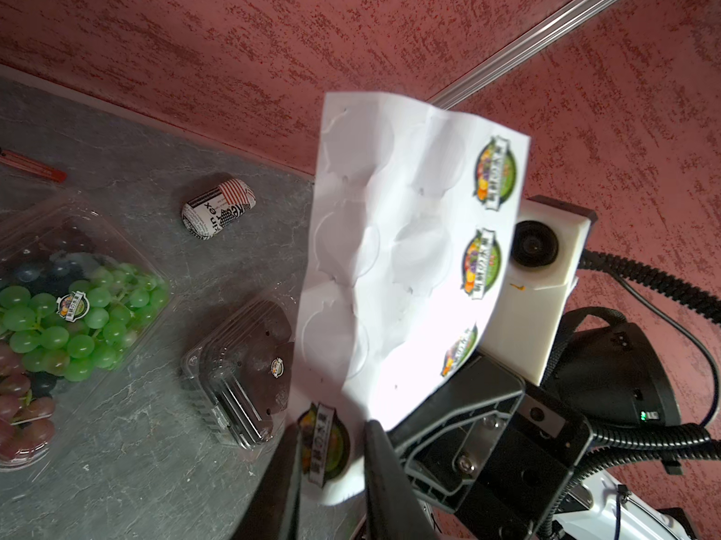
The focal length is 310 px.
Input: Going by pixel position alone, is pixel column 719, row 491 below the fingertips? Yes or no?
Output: Yes
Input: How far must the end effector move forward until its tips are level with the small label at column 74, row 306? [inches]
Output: 6.3 inches
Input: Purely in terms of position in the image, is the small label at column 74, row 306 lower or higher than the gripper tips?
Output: Higher
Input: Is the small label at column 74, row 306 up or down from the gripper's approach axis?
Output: Down
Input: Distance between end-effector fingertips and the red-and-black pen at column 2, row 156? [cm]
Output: 44.9 centimeters
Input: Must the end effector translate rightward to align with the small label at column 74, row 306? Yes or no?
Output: No
